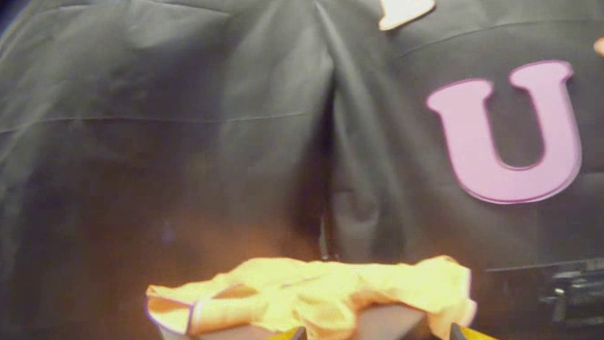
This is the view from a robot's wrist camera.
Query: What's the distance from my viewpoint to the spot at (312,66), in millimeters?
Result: 727 millimeters.
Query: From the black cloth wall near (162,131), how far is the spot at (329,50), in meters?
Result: 0.480 meters.
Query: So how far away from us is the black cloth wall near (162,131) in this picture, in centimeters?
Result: 55.9 centimeters.
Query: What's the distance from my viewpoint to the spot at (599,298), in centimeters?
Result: 25.4 centimeters.
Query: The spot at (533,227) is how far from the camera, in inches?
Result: 15.0 inches.
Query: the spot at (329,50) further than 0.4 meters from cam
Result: Yes.
